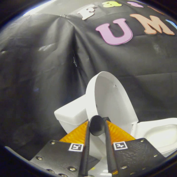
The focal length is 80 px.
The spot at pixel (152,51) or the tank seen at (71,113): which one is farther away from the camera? Of the spot at pixel (152,51) and the tank seen at (71,113), the one sitting further away is the spot at pixel (152,51).
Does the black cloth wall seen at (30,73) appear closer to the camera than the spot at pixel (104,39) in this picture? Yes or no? Yes
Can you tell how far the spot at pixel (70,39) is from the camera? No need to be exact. Looking through the camera, the spot at pixel (70,39) is about 63 cm away.
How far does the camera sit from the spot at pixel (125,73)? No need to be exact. The spot at pixel (125,73) sits 63 cm from the camera.
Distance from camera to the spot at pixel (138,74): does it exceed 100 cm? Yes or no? No
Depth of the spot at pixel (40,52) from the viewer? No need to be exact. The camera sees the spot at pixel (40,52) at a depth of 49 cm.
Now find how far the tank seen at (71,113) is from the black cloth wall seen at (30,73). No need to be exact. The direct distance between the black cloth wall seen at (30,73) and the tank seen at (71,113) works out to 46 cm.
